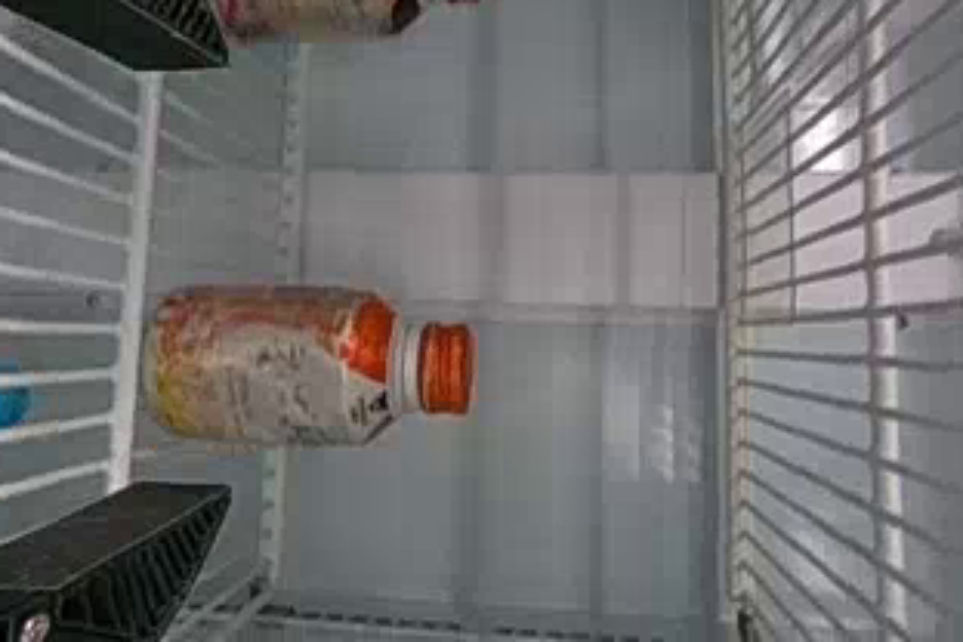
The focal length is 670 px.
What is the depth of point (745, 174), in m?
0.385
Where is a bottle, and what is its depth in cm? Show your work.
Position in the image: (282, 365)
Opposite edges: (143, 367), (473, 367)
Span in the image = 473 - 143 = 330 px
True span ~ 12.9 cm
Distance from the camera = focal length * true span / span in the image = 670 * 12.9 / 330 = 26.2 cm
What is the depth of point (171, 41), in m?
0.159
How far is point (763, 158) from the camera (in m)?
0.352
